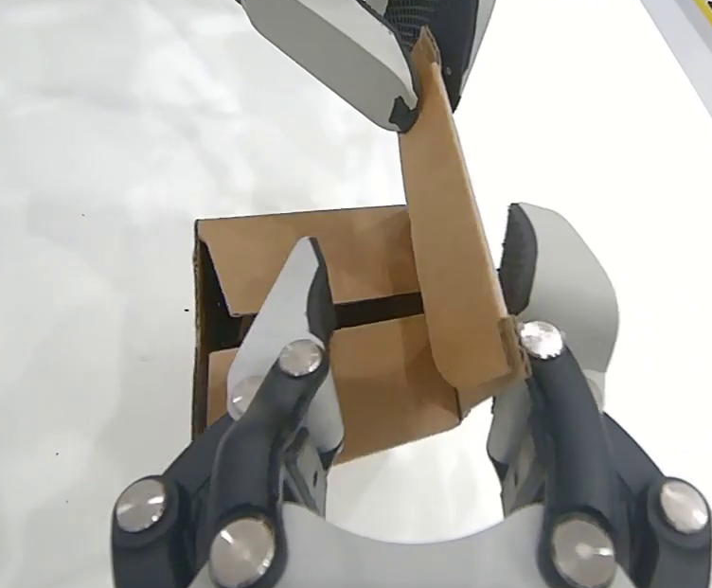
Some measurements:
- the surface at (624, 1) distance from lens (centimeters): 41.5
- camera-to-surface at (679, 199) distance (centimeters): 32.1
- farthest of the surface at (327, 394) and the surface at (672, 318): surface at (672, 318)
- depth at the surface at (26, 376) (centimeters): 21.2
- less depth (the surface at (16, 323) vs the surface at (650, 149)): surface at (16, 323)
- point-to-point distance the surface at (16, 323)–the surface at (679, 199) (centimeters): 40.9
